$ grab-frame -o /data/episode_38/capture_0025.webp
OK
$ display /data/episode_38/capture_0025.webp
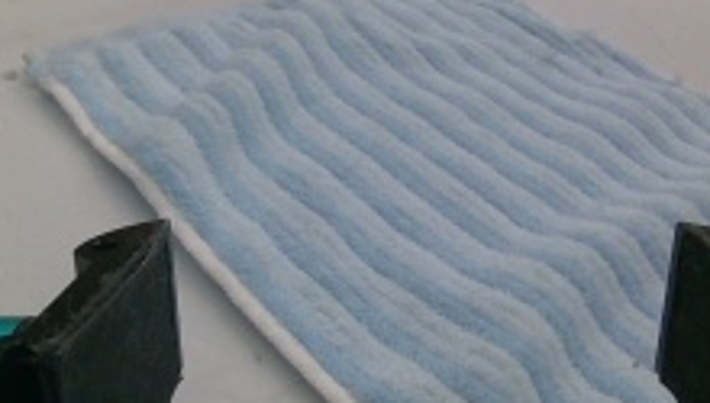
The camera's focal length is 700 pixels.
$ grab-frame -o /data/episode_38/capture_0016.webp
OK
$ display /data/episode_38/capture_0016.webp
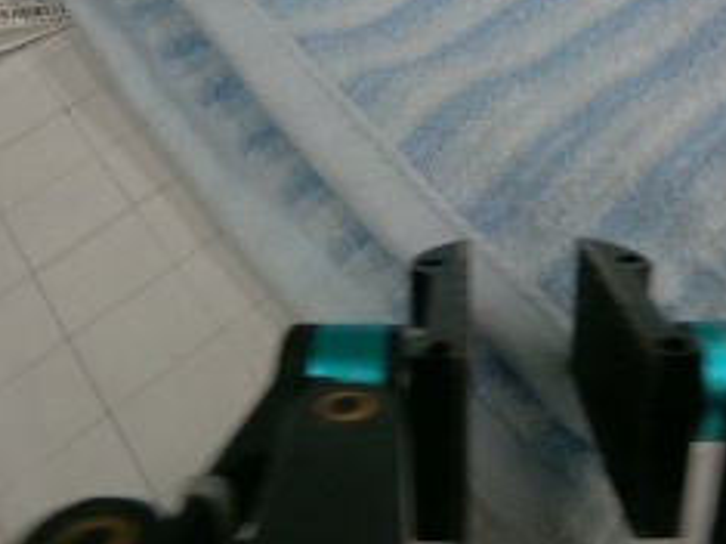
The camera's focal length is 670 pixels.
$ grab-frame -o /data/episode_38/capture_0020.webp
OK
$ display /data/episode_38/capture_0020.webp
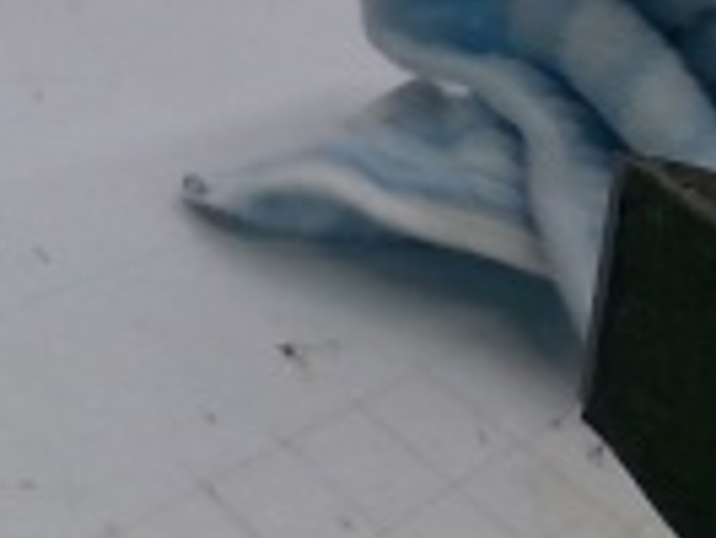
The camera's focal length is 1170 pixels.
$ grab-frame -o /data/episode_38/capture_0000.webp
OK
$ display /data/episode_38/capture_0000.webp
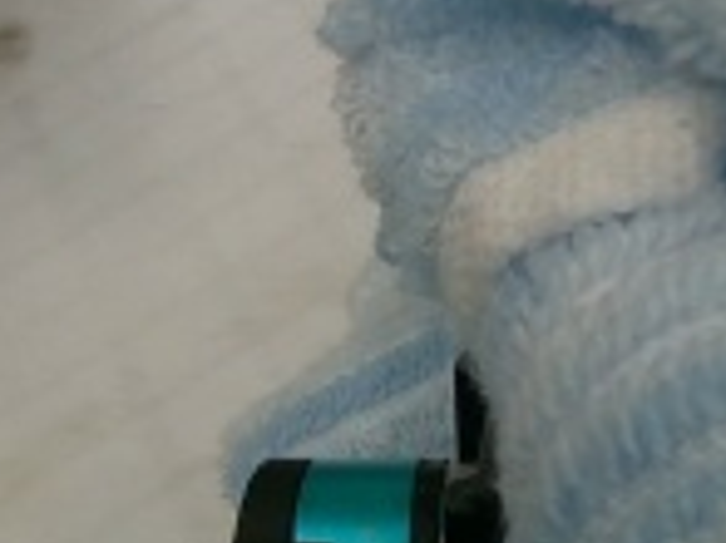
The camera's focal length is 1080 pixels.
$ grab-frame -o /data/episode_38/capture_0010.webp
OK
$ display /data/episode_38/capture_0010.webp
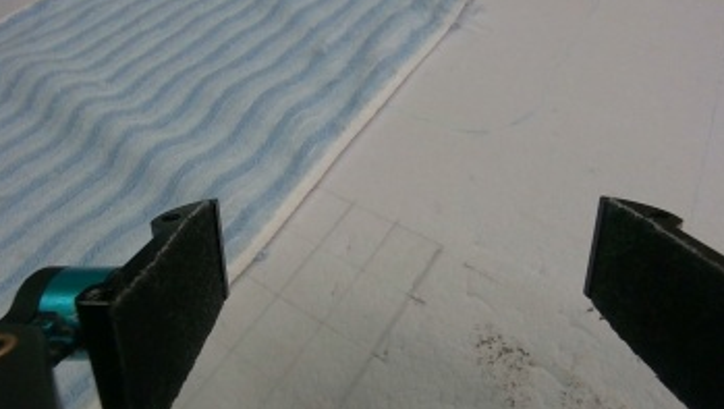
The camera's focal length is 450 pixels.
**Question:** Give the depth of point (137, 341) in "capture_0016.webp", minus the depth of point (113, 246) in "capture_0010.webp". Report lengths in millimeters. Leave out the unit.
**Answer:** -40

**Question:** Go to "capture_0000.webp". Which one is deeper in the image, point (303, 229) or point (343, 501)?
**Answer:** point (303, 229)

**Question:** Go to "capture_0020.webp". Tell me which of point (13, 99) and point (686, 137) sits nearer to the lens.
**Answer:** point (686, 137)

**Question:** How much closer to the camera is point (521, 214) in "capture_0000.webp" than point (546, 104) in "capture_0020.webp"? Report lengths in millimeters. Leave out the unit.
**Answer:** 183

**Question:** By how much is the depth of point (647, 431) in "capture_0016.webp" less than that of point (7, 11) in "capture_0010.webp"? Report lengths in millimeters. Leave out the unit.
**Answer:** 234

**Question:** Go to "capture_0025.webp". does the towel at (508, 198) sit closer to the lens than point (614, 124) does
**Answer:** yes

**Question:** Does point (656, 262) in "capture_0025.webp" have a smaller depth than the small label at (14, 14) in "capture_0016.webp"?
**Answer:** no

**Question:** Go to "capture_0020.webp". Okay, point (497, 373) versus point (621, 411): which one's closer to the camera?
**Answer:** point (621, 411)

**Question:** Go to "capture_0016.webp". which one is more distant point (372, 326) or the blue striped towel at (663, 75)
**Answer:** blue striped towel at (663, 75)

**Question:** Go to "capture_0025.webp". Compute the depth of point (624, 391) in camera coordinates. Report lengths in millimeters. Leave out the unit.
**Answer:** 190

